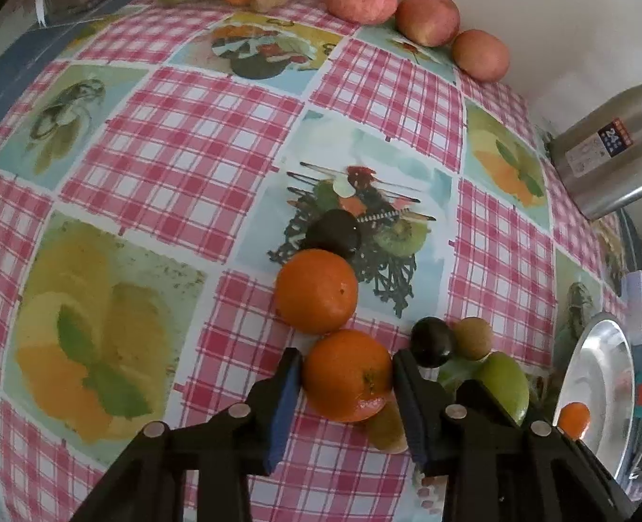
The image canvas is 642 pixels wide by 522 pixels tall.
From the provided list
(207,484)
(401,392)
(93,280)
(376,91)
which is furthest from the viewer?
(376,91)

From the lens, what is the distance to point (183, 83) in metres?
0.160

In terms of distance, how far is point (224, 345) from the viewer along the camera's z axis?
12.4 cm

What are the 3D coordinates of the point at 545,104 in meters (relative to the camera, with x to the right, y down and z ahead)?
(0.327, -0.244, 0.291)

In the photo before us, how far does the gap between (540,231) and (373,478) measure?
23.8 cm

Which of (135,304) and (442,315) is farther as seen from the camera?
(442,315)

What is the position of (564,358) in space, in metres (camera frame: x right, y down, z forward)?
(0.209, 0.081, 0.175)

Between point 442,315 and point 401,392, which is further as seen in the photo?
point 442,315

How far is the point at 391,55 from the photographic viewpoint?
0.226 metres

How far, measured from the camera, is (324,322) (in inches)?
4.53

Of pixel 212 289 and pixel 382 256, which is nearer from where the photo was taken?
pixel 212 289

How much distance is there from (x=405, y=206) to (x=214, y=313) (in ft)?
0.410

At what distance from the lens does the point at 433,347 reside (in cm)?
12.9

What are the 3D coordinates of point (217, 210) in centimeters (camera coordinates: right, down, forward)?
(-5.3, -2.6, 14.2)

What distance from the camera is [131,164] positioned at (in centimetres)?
13.7

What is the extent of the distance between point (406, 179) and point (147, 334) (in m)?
0.174

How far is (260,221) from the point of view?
0.147 metres

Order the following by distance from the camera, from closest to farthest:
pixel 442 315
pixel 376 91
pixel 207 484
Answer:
pixel 207 484, pixel 442 315, pixel 376 91

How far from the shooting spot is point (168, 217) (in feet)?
0.441

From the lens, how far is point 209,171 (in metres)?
0.147

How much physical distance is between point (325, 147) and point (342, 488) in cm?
19.2

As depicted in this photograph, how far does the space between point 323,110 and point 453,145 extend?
10.6 cm
